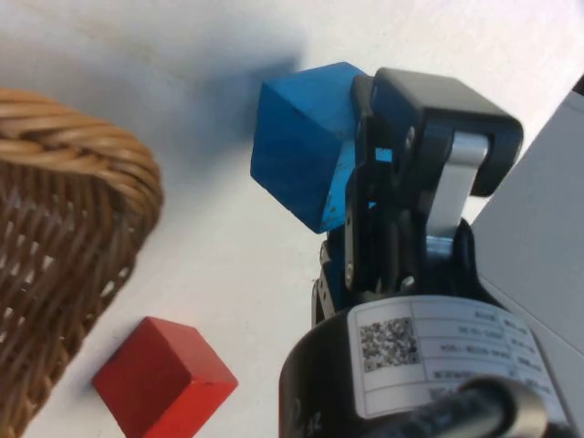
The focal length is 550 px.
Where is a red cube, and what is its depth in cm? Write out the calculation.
Location: (165, 376)
Edge pixels: (119, 346), (204, 422)
Apparent span = √((204 − 119)² + (422 − 346)²) = 114 px
Actual span ≈ 6.7 cm
Depth = focal length × actual span ÷ apparent span = 550 × 6.7 ÷ 114 = 32.3 cm
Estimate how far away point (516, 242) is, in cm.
120.9
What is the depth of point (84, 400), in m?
0.32
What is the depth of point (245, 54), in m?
0.24
